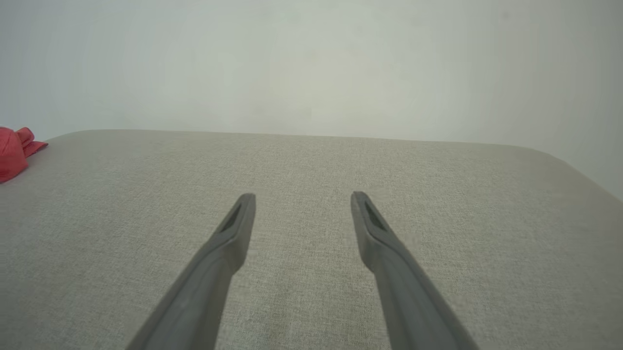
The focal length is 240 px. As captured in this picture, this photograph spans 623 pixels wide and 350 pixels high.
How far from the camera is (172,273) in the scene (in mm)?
197

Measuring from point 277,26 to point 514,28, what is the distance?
18.38 inches

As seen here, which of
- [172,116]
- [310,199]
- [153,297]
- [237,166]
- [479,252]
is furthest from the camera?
[172,116]

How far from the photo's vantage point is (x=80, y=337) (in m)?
0.16

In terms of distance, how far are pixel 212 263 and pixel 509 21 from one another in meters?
0.64

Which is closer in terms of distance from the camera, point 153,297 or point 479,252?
point 153,297

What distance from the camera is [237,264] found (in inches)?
3.45

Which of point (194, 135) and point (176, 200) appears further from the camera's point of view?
point (194, 135)

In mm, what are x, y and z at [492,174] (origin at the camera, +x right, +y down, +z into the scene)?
(238, -24, 312)

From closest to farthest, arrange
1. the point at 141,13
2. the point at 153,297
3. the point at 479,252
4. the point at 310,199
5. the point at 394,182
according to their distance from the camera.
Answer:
the point at 153,297
the point at 479,252
the point at 310,199
the point at 394,182
the point at 141,13

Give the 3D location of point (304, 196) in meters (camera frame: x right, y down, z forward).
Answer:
(-0.009, 0.004, 0.270)

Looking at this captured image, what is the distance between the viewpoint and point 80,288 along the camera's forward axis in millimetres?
190

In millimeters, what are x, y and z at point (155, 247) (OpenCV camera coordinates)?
(-145, 51, 218)

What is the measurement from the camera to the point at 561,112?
49.2 centimetres

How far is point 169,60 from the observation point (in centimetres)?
57.4

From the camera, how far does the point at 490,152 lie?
1.256ft

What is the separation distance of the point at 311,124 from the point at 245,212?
53.6 centimetres

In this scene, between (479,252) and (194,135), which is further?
(194,135)

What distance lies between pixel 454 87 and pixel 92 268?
653mm

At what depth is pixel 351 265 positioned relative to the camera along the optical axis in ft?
0.65

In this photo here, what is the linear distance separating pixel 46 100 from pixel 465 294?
112.0 centimetres

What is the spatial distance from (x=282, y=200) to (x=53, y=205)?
0.899 ft

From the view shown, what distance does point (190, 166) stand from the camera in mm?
334
